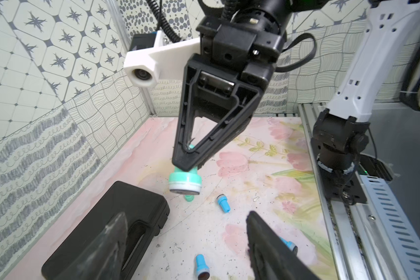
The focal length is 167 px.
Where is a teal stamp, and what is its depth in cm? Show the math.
Pixel: (184, 181)
Edges: (168, 181), (201, 181)
Apparent span = 201 − 168 = 33 px
Real span ≈ 2.4 cm
Distance from the camera = focal length × real span / apparent span = 167 × 2.4 / 33 = 12.1 cm
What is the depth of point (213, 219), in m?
0.407
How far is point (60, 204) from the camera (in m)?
0.569
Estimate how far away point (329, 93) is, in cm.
62.7
